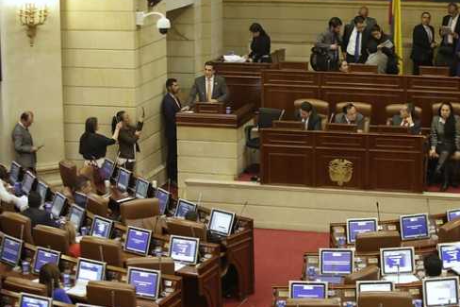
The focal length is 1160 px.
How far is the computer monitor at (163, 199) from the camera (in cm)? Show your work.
Endpoints: (162, 188), (162, 214)
True size ≈ 32.2 cm
Size in pixels = 214 − 188 = 26 px
Distance from the camera = focal length × true size ÷ size in pixels = 1160 × 32.2 ÷ 26 = 1436.6 cm
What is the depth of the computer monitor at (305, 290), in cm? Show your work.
Endpoints: (288, 289), (327, 290)
True size ≈ 37.7 cm
Size in pixels = √((327 − 288)² + (290 − 289)²) = 39 px
Distance from the camera = focal length × true size ÷ size in pixels = 1160 × 37.7 ÷ 39 = 1121.3 cm
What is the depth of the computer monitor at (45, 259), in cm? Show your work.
Endpoints: (33, 260), (60, 260)
True size ≈ 28.2 cm
Size in pixels = 60 − 33 = 27 px
Distance from the camera = focal length × true size ÷ size in pixels = 1160 × 28.2 ÷ 27 = 1211.6 cm
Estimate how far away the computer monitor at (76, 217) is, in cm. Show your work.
Endpoints: (76, 204), (76, 230)
True size ≈ 30.5 cm
Size in pixels = 230 − 204 = 26 px
Distance from the camera = focal length × true size ÷ size in pixels = 1160 × 30.5 ÷ 26 = 1360.8 cm
